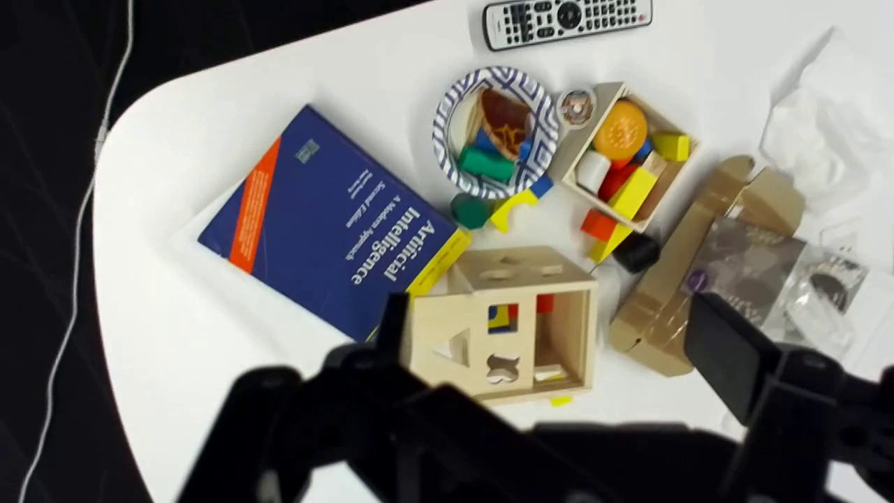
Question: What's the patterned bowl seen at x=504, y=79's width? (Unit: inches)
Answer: That'd be about 5.9 in.

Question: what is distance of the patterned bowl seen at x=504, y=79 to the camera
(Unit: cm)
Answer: About 58.1 cm.

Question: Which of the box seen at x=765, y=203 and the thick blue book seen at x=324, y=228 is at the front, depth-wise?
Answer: The thick blue book, by the look of it.

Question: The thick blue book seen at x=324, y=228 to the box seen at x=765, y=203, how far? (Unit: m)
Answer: ~0.550 m

